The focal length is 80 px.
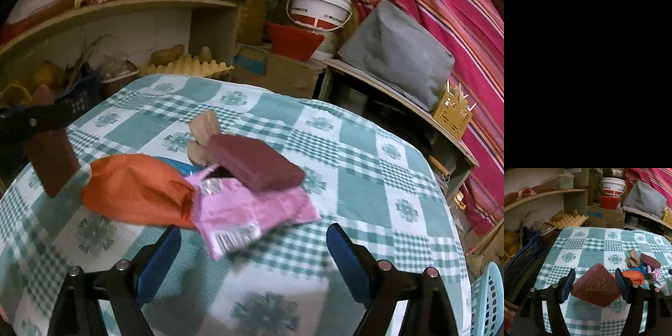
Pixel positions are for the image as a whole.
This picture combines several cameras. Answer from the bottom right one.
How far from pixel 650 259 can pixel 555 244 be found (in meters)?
0.36

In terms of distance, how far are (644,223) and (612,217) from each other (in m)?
0.57

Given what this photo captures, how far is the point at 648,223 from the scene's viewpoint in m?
0.78

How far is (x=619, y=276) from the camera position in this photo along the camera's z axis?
0.304 feet

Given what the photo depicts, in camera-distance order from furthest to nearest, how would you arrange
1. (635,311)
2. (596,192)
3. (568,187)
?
(596,192)
(568,187)
(635,311)

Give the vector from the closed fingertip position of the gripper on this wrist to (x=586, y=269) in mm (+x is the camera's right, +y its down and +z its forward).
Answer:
(-16, 20, 100)

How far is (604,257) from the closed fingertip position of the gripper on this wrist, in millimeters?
143

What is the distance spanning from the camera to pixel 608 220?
2.168 ft

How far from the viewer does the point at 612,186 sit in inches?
24.70

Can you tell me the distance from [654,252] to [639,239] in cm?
10.9

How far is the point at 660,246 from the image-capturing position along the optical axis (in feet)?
1.02

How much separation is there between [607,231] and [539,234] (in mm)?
325

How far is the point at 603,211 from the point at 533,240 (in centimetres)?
59.7

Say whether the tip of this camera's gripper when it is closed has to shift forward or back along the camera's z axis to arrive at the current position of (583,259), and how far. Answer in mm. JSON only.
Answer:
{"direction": "forward", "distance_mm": 128}

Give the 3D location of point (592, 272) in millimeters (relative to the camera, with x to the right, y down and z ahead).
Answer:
(6, 27, 102)

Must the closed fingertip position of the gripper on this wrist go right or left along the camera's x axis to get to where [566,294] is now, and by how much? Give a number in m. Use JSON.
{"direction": "left", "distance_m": 0.034}

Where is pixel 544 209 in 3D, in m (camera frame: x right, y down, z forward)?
(-0.361, -0.343, 0.515)

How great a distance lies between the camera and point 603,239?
33.8 cm

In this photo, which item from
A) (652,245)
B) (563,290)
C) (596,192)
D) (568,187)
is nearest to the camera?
(563,290)

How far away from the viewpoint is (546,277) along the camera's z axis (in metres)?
0.21

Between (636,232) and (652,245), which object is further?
(636,232)

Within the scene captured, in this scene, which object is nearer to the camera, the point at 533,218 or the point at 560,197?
the point at 533,218

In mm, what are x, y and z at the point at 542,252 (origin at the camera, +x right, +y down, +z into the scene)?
(-240, 3, 379)

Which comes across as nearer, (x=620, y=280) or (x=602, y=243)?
(x=620, y=280)

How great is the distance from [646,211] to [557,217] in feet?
2.92

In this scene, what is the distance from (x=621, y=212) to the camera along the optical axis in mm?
610

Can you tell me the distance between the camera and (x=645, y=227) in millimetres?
779
